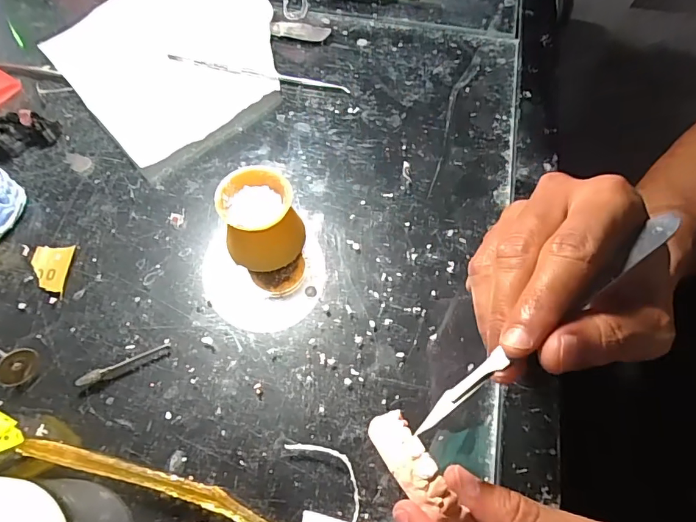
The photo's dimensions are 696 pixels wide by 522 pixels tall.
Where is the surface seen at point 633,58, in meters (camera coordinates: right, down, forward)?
(1.002, -0.709, 1.565)

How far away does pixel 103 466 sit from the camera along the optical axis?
224 millimetres

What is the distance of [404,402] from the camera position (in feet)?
0.82

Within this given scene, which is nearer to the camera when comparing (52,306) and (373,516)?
(373,516)

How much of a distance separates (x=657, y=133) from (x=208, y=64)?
1630 millimetres

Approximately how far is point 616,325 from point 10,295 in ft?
1.09

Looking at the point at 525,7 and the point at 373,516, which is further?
the point at 525,7

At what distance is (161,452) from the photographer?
0.778ft

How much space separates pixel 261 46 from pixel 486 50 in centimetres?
19.1

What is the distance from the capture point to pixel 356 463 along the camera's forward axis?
0.23 meters

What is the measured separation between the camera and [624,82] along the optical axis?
5.119 ft

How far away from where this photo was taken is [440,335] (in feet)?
0.87

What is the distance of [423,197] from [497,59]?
159 mm

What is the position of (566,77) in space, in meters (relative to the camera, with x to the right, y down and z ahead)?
(0.789, -0.664, 1.610)

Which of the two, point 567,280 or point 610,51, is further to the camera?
point 610,51

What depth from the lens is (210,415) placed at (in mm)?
246

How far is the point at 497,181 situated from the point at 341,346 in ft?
0.54

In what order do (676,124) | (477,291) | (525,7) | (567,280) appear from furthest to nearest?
1. (676,124)
2. (525,7)
3. (477,291)
4. (567,280)

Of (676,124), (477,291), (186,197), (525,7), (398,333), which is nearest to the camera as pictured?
(477,291)

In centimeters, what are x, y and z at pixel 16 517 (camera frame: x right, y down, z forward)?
(-14.6, 11.3, 19.7)

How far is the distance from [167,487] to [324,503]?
0.256 ft

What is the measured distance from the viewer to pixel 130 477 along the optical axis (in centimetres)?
22.3

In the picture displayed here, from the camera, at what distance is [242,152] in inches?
13.07
